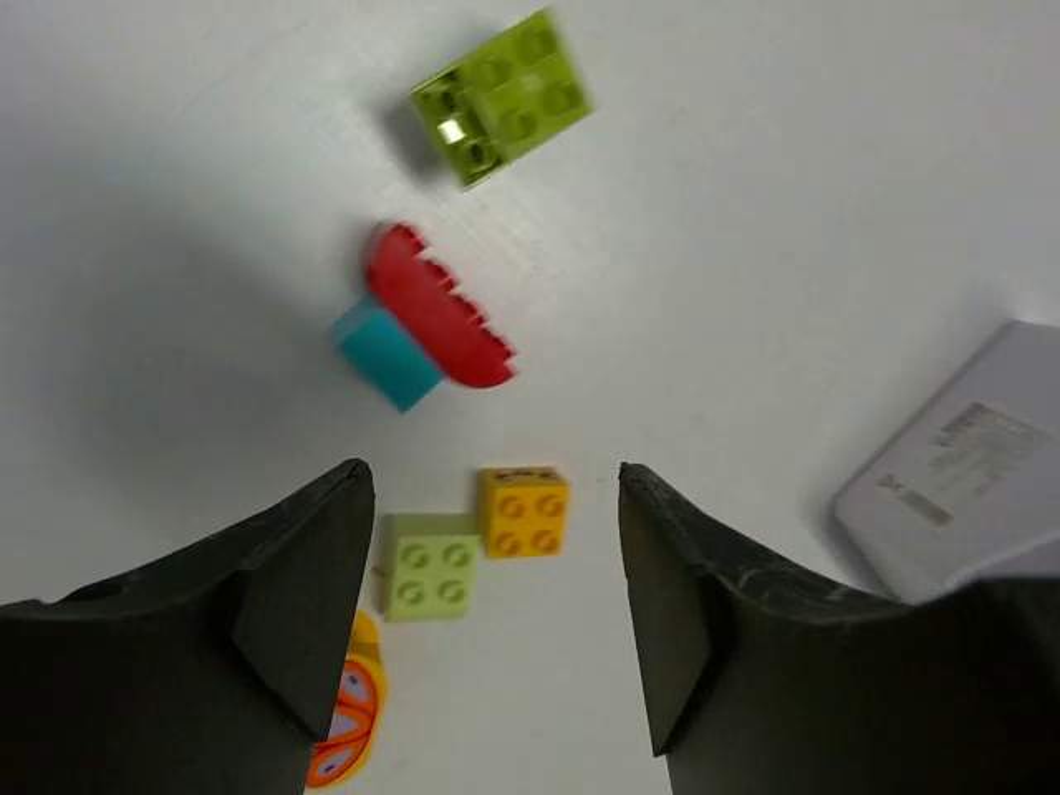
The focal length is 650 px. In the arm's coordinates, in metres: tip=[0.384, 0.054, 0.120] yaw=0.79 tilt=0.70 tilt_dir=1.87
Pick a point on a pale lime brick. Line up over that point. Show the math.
Pale lime brick: at (431, 567)
Spot straight below the gripper: (422, 397)
Gap right in the picture ≈ 0.004 m
Gap up in the picture ≈ -0.072 m
Picture right, in the arm's axes = (cos(yaw), sin(yaw)) = (cos(0.79), sin(0.79)) = (0.704, 0.710)
Picture up, in the arm's axes = (-sin(yaw), cos(yaw)) = (-0.710, 0.704)
Move = gap right × picture right + gap up × picture up = 0.004 × (0.704, 0.710) + (-0.072) × (-0.710, 0.704) = (0.054, -0.048) m
Goal = tip + move = (0.384, 0.054) + (0.054, -0.048) = (0.438, 0.006) m
Distance to move = √(0.054² + (-0.048)²) = 0.072 m
Lined up before moving (within 0.02 m)? 0.072 ≥ 0.02, so no
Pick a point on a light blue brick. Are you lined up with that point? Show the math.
Light blue brick: at (385, 356)
Spot straight below the gripper: (422, 397)
Gap right in the picture ≈ -0.011 m
Gap up in the picture ≈ 0.014 m
Picture right, in the arm's axes = (cos(yaw), sin(yaw)) = (cos(0.79), sin(0.79)) = (0.704, 0.710)
Picture up, in the arm's axes = (-sin(yaw), cos(yaw)) = (-0.710, 0.704)
Move = gap right × picture right + gap up × picture up = -0.011 × (0.704, 0.710) + 0.014 × (-0.710, 0.704) = (-0.018, 0.002) m
Goal = tip + move = (0.384, 0.054) + (-0.018, 0.002) = (0.366, 0.056) m
Distance to move = √((-0.018)² + 0.002²) = 0.018 m
Lined up (within 0.02 m)? 0.018 < 0.02, so yes
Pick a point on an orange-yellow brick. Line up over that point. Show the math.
Orange-yellow brick: at (524, 510)
Spot straight below the gripper: (422, 397)
Gap right in the picture ≈ 0.040 m
Gap up in the picture ≈ -0.052 m
Picture right, in the arm's axes = (cos(yaw), sin(yaw)) = (cos(0.79), sin(0.79)) = (0.704, 0.710)
Picture up, in the arm's axes = (-sin(yaw), cos(yaw)) = (-0.710, 0.704)
Move = gap right × picture right + gap up × picture up = 0.040 × (0.704, 0.710) + (-0.052) × (-0.710, 0.704) = (0.065, -0.008) m
Goal = tip + move = (0.384, 0.054) + (0.065, -0.008) = (0.449, 0.046) m
Distance to move = √(0.065² + (-0.008)²) = 0.065 m
Lined up before moving (within 0.02 m)? 0.065 ≥ 0.02, so no
